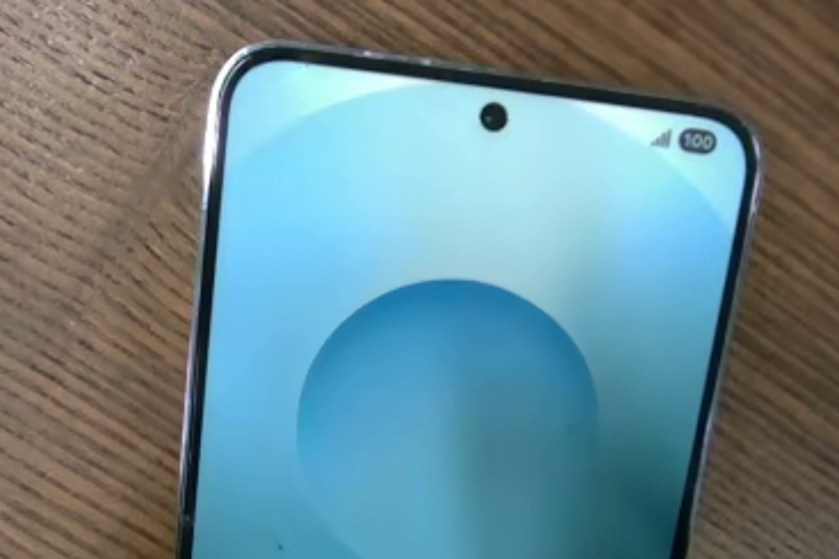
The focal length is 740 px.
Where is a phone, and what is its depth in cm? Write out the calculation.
Location: (479, 224)
Endpoints: (187, 415), (704, 452)
Span in the image = √((704 - 187)² + (452 - 415)²) = 518 px
True span ≈ 7.3 cm
Distance = focal length × true span / span in the image = 740 × 7.3 / 518 = 10.4 cm
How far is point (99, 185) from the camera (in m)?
0.10
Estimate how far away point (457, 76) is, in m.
0.10
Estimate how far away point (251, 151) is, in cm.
9.6
